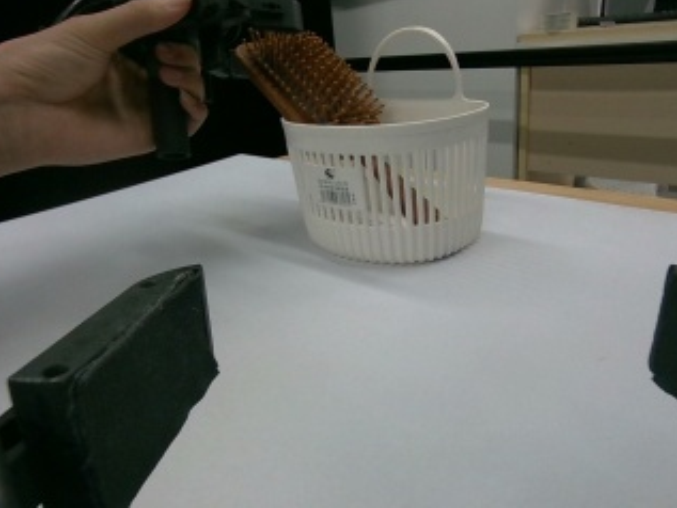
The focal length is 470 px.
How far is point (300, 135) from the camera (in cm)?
32.4
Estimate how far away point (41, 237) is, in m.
0.452
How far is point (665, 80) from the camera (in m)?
1.203
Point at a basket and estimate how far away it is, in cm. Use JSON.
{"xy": [389, 176], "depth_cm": 30.5}
